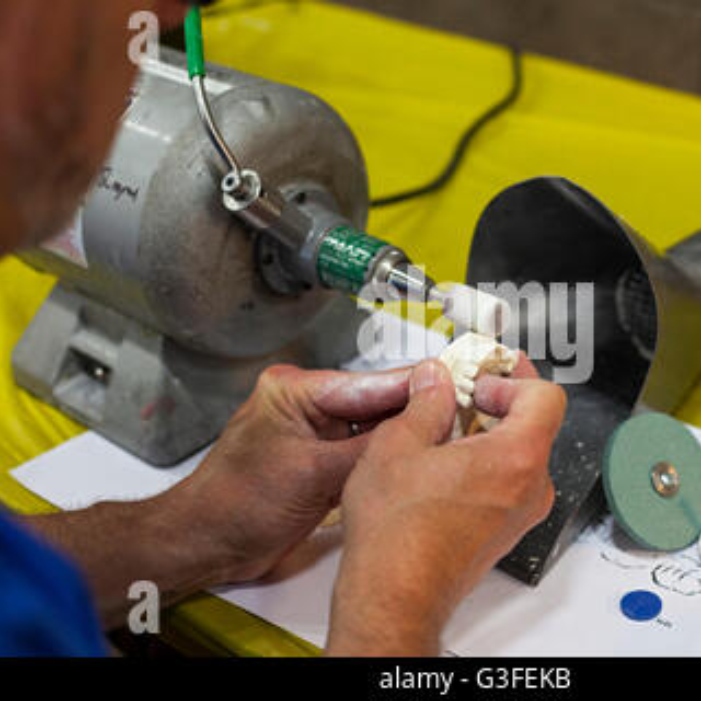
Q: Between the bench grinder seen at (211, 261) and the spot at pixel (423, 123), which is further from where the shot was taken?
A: It would be the spot at pixel (423, 123).
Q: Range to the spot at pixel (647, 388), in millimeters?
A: That's 1012 millimeters.
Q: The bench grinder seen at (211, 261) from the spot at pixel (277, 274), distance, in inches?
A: It comes to 2.1 inches.
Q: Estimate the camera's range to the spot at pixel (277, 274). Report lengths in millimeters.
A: Estimated at 1031 millimeters.
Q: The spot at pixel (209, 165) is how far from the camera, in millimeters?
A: About 977 millimeters.
